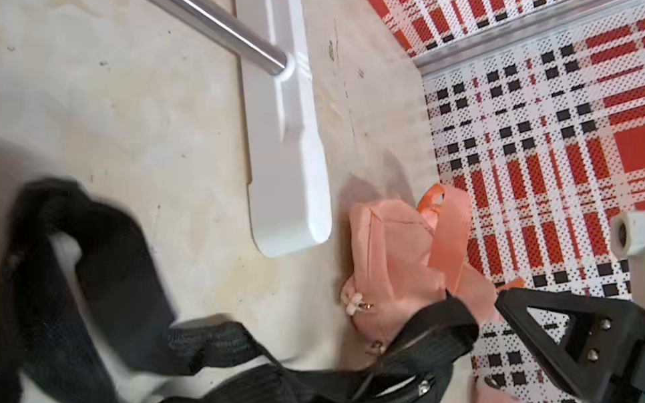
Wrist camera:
estimated 3D distance, pixel 318,367 to pixel 232,277 = 10.4 cm
pixel 77,238 to pixel 643,309 straight line = 32.1 cm
depth to pixel 642,198 = 67.1 cm
pixel 643,309 depth from viewpoint = 27.3 cm
